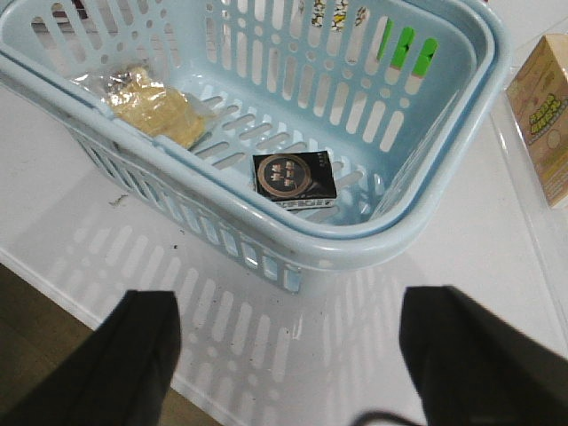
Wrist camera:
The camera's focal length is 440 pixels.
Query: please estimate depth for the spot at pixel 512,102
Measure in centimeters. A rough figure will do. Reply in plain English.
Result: Its depth is about 50 cm.
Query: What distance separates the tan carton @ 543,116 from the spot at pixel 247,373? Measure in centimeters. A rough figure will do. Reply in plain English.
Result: 38 cm
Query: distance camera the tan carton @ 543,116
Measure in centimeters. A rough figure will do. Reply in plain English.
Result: Around 44 cm.
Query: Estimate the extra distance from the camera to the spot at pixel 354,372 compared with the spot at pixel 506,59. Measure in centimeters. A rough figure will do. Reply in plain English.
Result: About 8 cm further away.
